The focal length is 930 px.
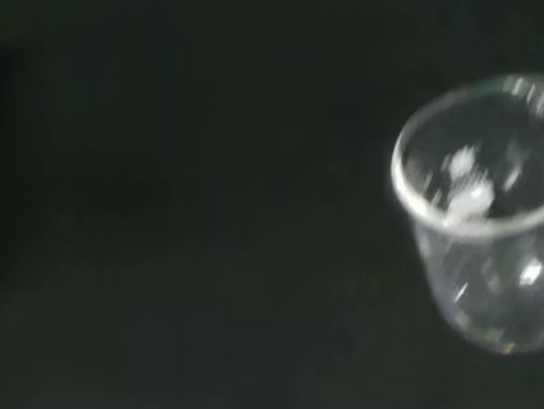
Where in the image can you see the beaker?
(497,207)

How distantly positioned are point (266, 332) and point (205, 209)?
0.07 meters

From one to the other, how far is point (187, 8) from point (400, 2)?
0.342ft

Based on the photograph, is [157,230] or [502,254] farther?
[157,230]

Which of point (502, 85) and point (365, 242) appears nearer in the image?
point (502, 85)

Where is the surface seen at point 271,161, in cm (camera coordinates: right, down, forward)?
(0.0, -1.7, 37.9)

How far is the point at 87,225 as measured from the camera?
1.273 feet

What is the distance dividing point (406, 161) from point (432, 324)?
0.236 ft

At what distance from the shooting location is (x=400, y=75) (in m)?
0.39

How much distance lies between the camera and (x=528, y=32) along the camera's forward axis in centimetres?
38.1

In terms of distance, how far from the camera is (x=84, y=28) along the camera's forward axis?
1.527ft

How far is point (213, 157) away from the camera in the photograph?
390 mm

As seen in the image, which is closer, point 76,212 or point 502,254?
point 502,254

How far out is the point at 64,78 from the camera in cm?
44.8

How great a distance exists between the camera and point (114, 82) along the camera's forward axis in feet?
1.43

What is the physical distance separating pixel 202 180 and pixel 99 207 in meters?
0.05

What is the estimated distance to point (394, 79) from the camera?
386 millimetres

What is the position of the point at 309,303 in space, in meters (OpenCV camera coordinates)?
(0.013, 0.036, 0.335)
